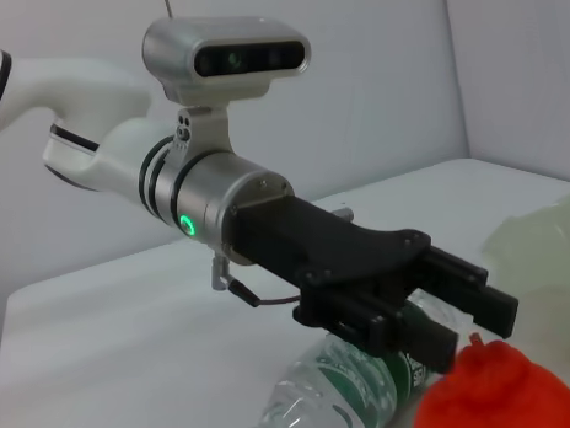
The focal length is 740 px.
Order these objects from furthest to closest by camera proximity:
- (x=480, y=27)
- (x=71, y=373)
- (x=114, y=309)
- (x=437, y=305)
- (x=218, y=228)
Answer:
(x=480, y=27)
(x=114, y=309)
(x=71, y=373)
(x=437, y=305)
(x=218, y=228)

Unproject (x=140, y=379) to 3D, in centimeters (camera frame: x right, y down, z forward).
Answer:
(-11.0, 12.7, 57.1)

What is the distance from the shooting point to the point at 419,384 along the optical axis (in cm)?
43.7

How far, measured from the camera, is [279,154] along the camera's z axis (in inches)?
37.73

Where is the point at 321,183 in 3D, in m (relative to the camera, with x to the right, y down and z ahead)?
(0.048, -0.040, 0.987)

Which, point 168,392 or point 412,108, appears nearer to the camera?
point 168,392

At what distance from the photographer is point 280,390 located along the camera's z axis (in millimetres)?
399

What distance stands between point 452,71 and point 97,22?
1.494 ft

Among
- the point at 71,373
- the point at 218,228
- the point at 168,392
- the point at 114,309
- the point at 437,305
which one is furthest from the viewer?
the point at 114,309

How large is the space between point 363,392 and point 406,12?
66.2cm

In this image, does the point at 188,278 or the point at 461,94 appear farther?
the point at 461,94

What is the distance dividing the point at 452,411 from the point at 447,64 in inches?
27.89

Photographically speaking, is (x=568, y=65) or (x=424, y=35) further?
(x=424, y=35)

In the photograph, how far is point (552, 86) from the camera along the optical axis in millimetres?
790

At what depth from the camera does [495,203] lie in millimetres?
796

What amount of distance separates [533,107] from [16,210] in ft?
1.965

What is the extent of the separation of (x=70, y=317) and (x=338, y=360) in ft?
1.339

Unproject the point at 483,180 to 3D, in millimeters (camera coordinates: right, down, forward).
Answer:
(237, -40, 886)

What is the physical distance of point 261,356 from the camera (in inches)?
22.21

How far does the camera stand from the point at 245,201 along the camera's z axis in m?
0.407

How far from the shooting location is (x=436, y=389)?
14.43 inches

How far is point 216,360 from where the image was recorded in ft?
1.881

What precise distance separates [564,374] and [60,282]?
59.2cm
